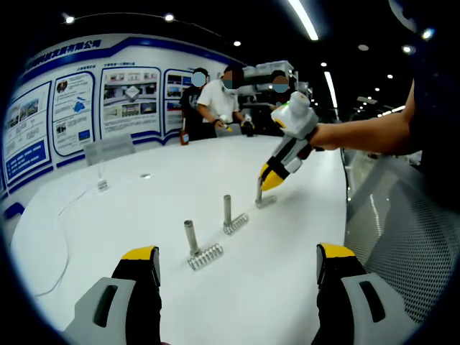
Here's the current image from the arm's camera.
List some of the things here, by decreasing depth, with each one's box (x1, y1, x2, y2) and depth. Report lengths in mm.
blue white poster: [163, 69, 193, 135]; 2025 mm
gray mesh chair: [216, 124, 242, 137]; 1675 mm
blue white poster: [100, 67, 160, 139]; 1571 mm
brown bottle: [180, 118, 189, 145]; 1070 mm
metal cylinder: [256, 178, 262, 203]; 326 mm
metal spring: [224, 213, 249, 236]; 262 mm
metal cylinder: [224, 195, 231, 226]; 247 mm
metal spring: [188, 244, 224, 270]; 196 mm
metal cylinder: [184, 220, 201, 256]; 173 mm

